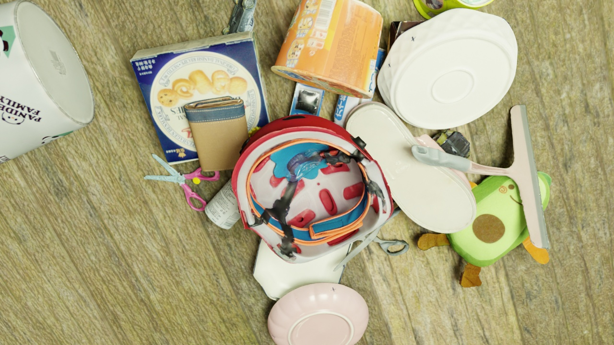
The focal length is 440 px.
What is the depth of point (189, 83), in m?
0.666
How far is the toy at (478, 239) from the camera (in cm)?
76.5
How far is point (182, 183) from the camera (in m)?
0.757
